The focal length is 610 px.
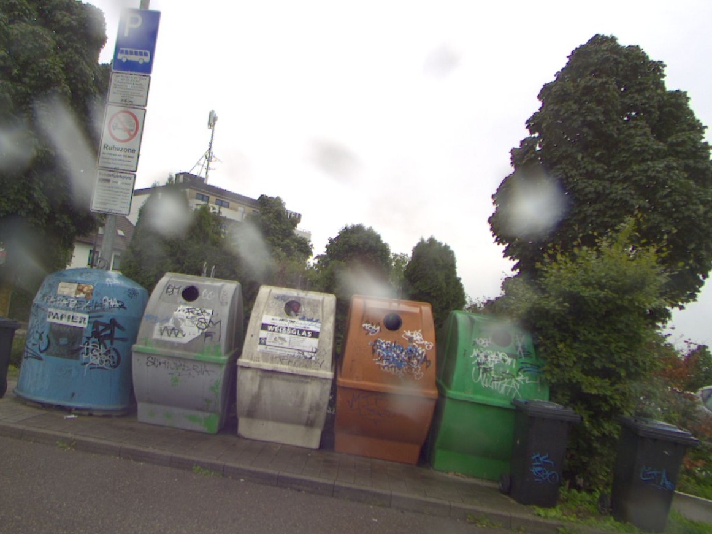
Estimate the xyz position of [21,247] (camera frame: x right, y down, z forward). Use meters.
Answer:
(-5.87, -0.34, 10.00)

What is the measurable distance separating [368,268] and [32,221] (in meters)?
41.8

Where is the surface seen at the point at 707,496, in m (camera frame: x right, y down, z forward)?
(4.57, 2.93, 8.48)

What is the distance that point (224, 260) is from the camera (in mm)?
8361

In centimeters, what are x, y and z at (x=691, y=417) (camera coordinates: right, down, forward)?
(533, 236, 1043)

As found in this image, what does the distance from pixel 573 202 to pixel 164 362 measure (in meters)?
7.19

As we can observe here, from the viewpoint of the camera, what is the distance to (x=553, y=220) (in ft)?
34.7

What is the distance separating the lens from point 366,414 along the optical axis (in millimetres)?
6275

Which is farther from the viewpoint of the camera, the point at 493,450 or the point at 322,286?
the point at 322,286

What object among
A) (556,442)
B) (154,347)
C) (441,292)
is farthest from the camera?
(441,292)

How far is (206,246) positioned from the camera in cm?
847

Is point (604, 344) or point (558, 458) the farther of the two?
point (604, 344)

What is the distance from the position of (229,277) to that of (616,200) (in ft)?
19.5

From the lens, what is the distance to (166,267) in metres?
8.28

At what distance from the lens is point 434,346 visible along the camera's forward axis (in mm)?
6351

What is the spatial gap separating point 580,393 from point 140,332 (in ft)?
16.1

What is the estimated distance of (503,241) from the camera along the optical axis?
12.2m

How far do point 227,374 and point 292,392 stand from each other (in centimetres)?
72

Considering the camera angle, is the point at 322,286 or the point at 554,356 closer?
the point at 554,356

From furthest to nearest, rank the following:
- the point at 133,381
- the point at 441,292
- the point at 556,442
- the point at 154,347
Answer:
the point at 441,292
the point at 133,381
the point at 154,347
the point at 556,442

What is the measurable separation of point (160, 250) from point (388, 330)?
377cm

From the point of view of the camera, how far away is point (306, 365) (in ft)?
20.6

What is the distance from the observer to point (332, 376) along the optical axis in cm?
624
